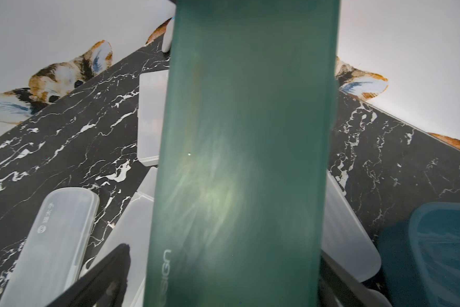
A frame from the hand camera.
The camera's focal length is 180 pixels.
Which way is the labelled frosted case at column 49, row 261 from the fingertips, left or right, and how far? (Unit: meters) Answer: About 0.212m left.
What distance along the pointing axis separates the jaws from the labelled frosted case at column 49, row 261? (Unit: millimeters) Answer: Close to 76mm.
